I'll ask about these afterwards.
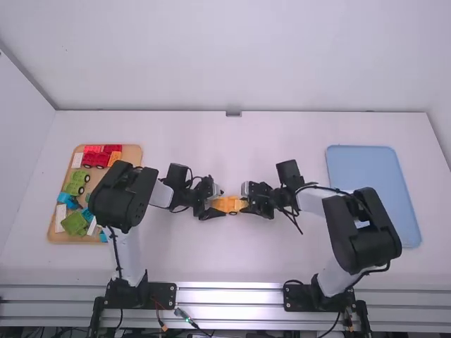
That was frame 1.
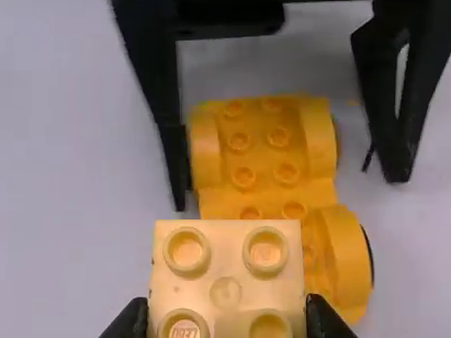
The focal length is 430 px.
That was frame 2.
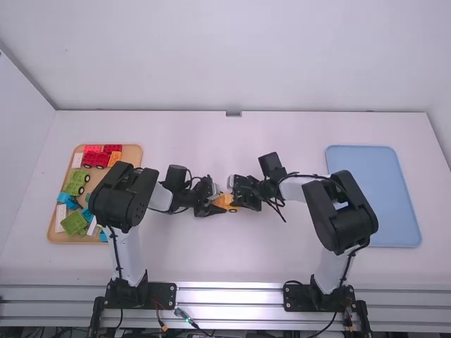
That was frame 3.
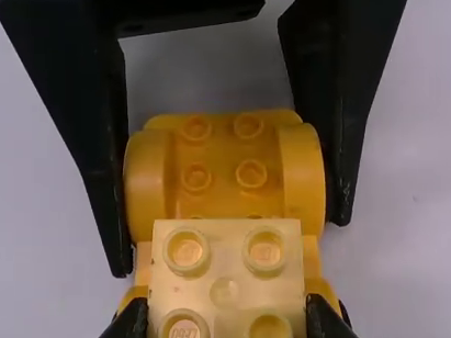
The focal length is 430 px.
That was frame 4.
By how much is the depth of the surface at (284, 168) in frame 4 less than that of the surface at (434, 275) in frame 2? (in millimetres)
50
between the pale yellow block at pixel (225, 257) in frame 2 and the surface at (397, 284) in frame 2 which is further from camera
surface at (397, 284) in frame 2
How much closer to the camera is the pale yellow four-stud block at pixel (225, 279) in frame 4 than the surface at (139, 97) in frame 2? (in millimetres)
119
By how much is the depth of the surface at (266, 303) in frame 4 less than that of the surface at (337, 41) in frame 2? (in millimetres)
138
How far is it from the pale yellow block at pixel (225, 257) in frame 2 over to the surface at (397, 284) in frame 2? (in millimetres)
101
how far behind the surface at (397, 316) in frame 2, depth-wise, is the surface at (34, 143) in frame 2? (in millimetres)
40
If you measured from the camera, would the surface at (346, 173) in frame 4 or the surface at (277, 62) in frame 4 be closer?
surface at (346, 173) in frame 4
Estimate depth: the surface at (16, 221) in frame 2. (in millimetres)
179
